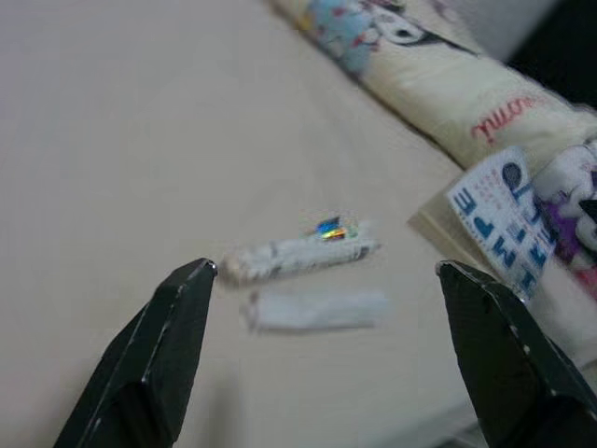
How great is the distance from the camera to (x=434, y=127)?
0.571 meters

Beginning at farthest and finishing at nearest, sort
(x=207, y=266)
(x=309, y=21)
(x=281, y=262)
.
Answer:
(x=309, y=21), (x=281, y=262), (x=207, y=266)

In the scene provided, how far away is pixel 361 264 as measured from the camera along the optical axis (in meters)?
0.316

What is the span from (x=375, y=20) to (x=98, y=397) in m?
0.632

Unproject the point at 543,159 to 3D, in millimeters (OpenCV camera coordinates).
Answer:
(323, -85, 505)

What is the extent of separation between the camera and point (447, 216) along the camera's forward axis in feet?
1.358

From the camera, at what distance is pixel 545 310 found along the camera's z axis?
1.279ft

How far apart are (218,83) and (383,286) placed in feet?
0.958

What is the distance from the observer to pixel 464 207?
15.39 inches

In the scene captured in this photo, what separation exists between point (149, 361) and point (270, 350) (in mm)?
177

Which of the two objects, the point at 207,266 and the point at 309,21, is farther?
the point at 309,21

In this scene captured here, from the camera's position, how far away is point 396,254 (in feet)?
1.127

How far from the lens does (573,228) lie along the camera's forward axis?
478 mm

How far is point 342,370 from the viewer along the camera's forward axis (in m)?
0.248

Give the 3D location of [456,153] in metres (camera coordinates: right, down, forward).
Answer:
(0.231, -0.104, 0.567)

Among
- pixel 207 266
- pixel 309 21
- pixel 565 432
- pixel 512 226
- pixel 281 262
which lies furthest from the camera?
pixel 309 21

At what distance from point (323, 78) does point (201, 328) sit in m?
0.524

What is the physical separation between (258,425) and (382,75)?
51.9cm

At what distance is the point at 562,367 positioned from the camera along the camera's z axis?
6.8 centimetres

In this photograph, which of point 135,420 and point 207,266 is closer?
point 135,420

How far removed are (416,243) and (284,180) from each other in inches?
5.49

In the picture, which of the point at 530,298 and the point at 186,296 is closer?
the point at 186,296

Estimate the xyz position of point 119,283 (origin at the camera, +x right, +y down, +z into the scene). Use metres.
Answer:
(-0.110, 0.036, 0.228)
